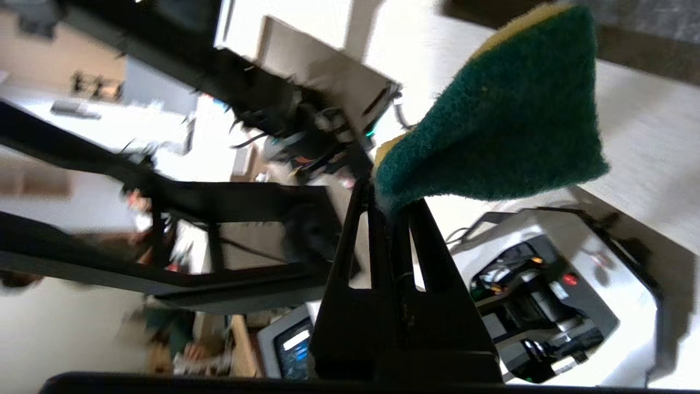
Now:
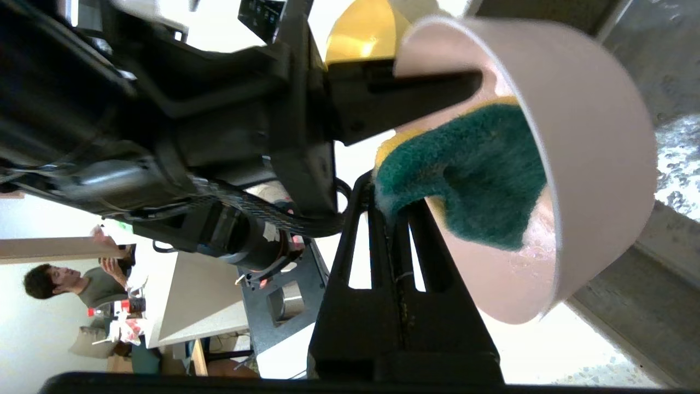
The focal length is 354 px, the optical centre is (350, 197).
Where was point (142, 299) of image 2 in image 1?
[186, 267]
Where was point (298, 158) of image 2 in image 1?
moved
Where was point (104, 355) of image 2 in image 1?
[143, 344]
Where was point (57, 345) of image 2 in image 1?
[102, 333]
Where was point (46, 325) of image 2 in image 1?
[93, 313]
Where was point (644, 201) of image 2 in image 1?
out of view
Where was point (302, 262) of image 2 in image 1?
[350, 151]
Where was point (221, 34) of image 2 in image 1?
out of view
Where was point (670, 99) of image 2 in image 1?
out of view
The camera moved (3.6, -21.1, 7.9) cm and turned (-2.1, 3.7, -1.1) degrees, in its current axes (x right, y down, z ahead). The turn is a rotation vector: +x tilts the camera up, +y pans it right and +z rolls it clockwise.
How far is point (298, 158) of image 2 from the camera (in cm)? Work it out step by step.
Match in image 1: it moved, so can't triangulate
Depth by eye ~ 13.8 cm
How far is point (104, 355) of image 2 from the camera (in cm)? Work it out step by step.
Match in image 1: (143, 344)
Lens distortion: small
Without the rotation = (143, 344) rotated by (2.1, -3.7, 1.1) degrees = (112, 330)
Disparity in y = 330 - 355 = -25 px
Pixels from centre = 330 - 197 = 133 px
Depth = (focal length * move down - pixels from centre * move ahead) / disparity = (354 * (-21.1) - 133 * 7.9) / (-25) = (-7469.4 - 1050.7) / (-25) = -8520.1 / (-25) = 340.8 cm
